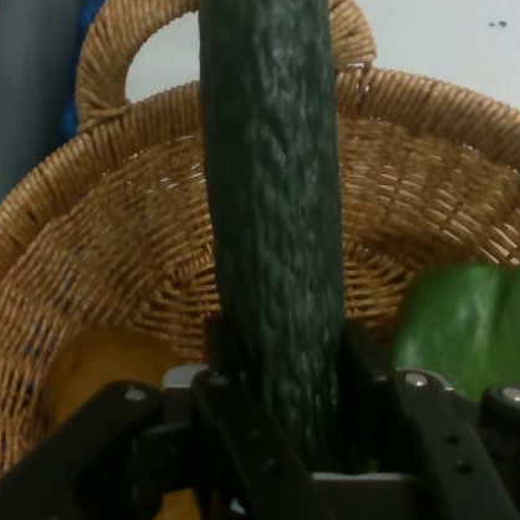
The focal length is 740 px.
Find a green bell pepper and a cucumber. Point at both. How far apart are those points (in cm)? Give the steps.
Green bell pepper: at (477, 322), depth: about 23.8 cm
Cucumber: at (268, 96), depth: about 15.4 cm
Offset across the image: about 9.7 cm
Depth offset = 23.8 - 15.4 = 8.4 cm
Total distance = sqrt(offset across the image^2 + depth offset^2) = sqrt(9.7^2 + 8.4^2) = 12.8 cm
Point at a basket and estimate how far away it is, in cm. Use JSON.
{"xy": [101, 239], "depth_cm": 31.1}
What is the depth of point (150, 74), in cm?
40.4
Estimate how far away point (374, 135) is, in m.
0.29
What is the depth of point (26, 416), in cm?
29.9
